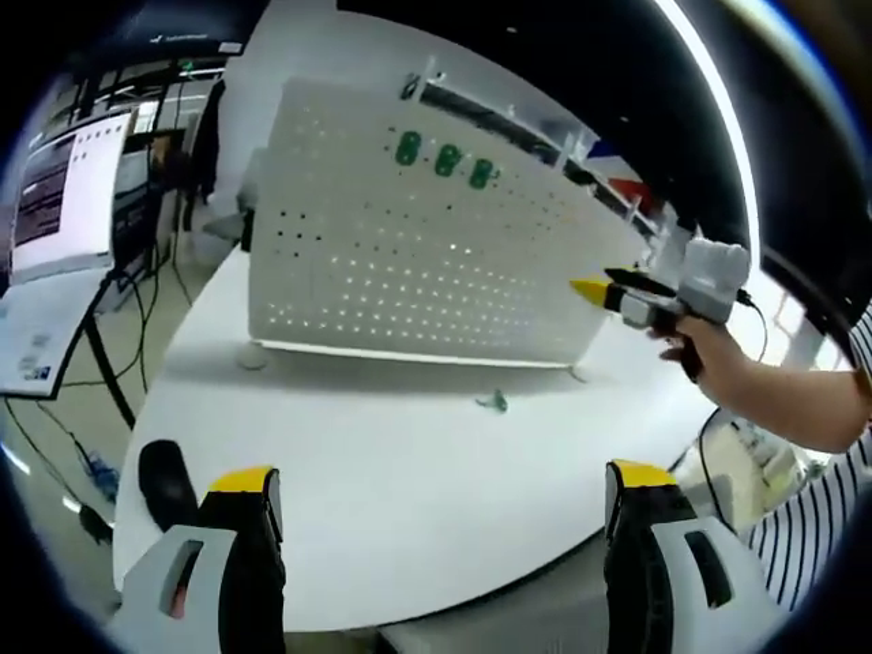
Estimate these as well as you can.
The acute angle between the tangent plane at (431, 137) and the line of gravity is 0°.
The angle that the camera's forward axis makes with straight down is 62°.
